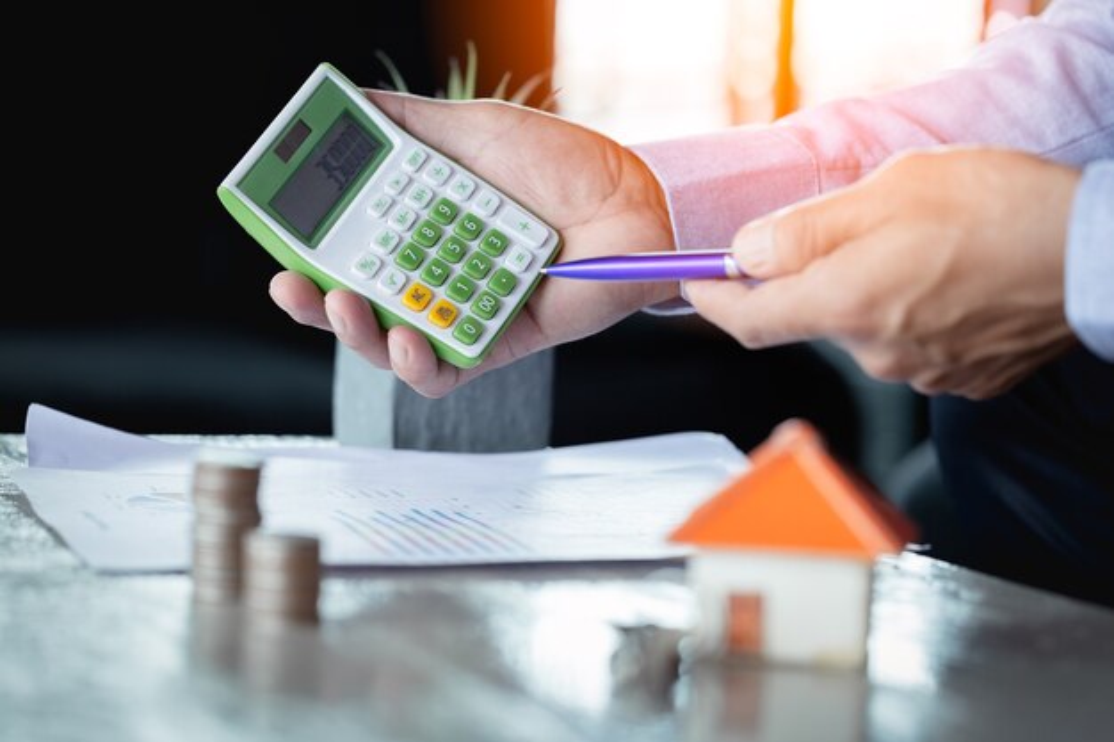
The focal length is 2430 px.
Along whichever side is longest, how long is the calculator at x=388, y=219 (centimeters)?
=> About 12.2 cm, I think.
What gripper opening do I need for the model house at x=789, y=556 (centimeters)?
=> That'd be about 6.0 cm.
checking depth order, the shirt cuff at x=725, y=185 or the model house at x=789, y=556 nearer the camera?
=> the model house
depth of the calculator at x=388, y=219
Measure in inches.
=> It's about 37.4 in away.
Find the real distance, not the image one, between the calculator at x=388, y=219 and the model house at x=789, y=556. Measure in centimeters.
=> I get 35.3 cm.
